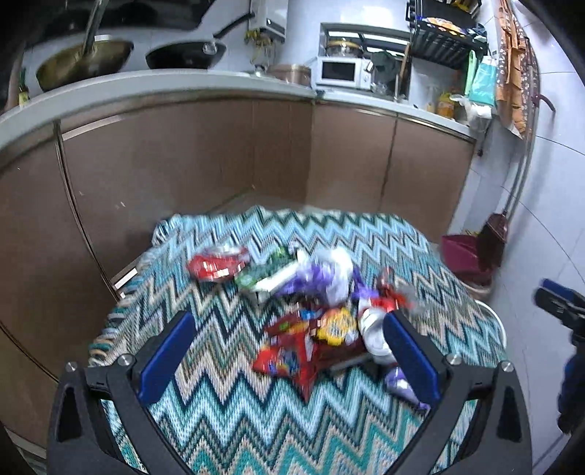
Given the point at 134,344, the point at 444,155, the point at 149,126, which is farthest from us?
the point at 444,155

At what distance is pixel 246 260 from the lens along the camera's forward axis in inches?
13.67

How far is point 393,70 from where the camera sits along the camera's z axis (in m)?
0.999

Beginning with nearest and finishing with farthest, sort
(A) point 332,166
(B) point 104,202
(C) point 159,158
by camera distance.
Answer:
(B) point 104,202 < (C) point 159,158 < (A) point 332,166

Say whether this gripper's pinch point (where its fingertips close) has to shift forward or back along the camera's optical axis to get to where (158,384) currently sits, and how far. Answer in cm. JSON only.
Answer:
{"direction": "back", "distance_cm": 6.4}

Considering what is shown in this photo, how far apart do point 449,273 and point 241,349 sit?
412 millimetres

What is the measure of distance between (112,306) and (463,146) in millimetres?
1495

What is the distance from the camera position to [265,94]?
2.088ft

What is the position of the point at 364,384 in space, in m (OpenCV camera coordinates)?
(0.086, 0.160, 0.212)

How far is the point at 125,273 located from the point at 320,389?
1.411ft

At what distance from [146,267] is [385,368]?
15.79 inches

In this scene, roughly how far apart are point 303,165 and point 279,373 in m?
1.126

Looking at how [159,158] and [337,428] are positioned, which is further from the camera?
[159,158]

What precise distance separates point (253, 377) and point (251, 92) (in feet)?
2.360

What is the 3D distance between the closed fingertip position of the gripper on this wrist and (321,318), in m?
0.127

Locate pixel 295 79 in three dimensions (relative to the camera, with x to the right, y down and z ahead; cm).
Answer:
(4.3, -112.7, 121.5)

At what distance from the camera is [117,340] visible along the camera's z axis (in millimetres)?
212

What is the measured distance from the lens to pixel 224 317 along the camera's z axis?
0.281 metres

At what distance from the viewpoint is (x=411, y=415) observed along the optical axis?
17.2 centimetres

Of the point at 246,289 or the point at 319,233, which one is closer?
the point at 246,289

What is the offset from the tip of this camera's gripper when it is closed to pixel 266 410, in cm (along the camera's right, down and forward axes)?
(-2.3, 13.6, 5.6)

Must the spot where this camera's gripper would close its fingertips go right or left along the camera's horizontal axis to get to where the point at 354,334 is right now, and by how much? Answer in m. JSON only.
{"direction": "right", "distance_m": 0.070}

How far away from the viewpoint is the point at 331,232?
0.466m

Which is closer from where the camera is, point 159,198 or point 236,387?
point 236,387

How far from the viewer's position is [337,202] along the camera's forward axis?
131.9 cm

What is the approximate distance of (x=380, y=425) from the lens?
0.169m

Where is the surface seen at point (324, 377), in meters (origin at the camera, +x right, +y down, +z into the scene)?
(0.040, 0.149, 0.222)
